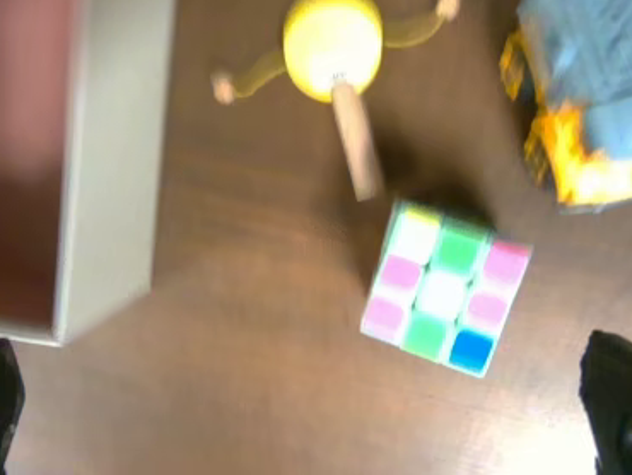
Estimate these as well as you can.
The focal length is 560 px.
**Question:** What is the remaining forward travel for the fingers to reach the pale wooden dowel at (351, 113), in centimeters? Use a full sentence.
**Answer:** The remaining forward travel before the fingers are even with the pale wooden dowel at (351, 113) is 19.6 cm.

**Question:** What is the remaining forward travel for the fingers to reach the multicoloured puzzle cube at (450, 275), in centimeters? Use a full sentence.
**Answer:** The remaining forward travel before the fingers are even with the multicoloured puzzle cube at (450, 275) is 12.5 cm.

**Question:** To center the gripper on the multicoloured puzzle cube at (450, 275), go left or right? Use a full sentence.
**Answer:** Relative to the end effector, the multicoloured puzzle cube at (450, 275) falls on the right.

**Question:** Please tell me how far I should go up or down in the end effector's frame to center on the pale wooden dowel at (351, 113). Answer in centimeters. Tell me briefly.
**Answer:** The gripper should go 2.2 cm down.

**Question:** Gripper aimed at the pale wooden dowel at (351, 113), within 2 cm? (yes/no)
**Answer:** No

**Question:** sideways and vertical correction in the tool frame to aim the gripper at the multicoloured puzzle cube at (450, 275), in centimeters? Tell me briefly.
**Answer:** You'd move 6.9 cm to the right and 7.1 cm down.

